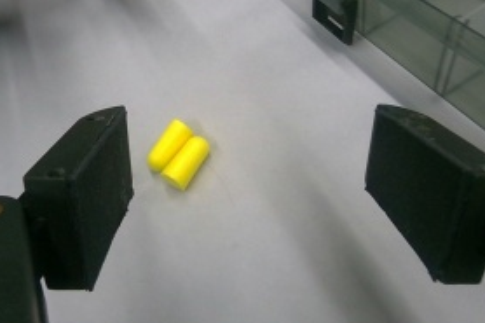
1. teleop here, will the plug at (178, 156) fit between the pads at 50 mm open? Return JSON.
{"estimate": true}
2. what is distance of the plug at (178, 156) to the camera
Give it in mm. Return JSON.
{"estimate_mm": 165}
